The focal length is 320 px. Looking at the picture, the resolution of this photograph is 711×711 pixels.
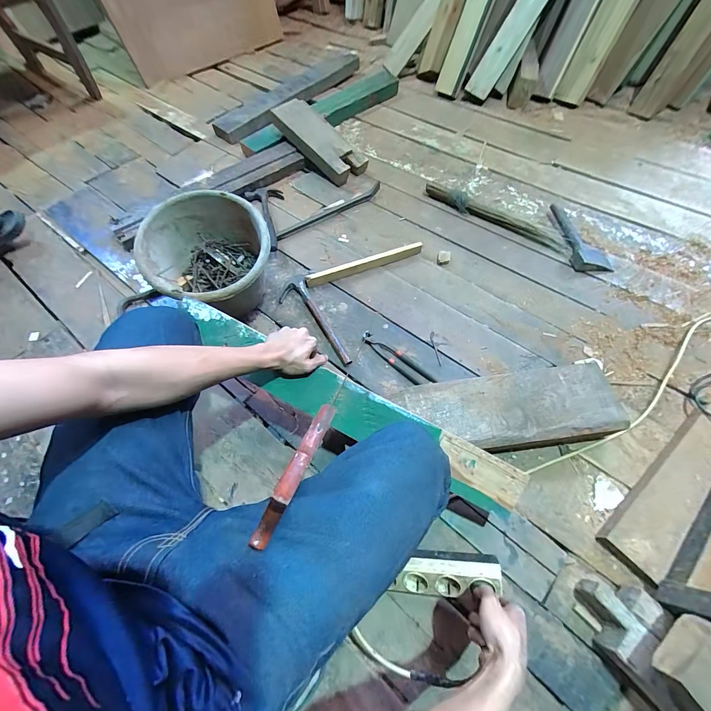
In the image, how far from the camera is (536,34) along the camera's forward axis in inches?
46.78

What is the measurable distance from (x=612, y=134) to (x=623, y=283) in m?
0.74

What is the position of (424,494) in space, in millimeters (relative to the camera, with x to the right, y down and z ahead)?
(94, 188, 435)

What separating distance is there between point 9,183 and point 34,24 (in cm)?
90.9

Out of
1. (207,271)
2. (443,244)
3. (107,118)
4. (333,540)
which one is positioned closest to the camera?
(333,540)

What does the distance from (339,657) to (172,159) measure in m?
1.62

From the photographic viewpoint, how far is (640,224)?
964 millimetres

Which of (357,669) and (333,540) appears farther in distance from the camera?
(357,669)

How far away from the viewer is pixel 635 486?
65.0 cm

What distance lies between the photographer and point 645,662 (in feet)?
1.62

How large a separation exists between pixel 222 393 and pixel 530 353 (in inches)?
30.01

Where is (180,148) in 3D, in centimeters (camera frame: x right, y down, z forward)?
(-67.9, -80.5, 124.6)

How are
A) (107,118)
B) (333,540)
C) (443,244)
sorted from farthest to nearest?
(107,118), (443,244), (333,540)

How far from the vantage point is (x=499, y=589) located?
0.50 metres

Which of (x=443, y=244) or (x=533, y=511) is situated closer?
(x=533, y=511)

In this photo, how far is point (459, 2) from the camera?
1174 mm

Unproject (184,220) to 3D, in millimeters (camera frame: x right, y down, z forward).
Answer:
(-428, -339, 804)

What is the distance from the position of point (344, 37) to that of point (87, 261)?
172.6 centimetres

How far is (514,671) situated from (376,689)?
0.29 metres

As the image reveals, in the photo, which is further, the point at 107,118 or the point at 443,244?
the point at 107,118

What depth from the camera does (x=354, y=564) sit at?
36.8cm

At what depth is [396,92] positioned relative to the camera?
136.0 centimetres

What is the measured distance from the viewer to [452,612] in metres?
0.57
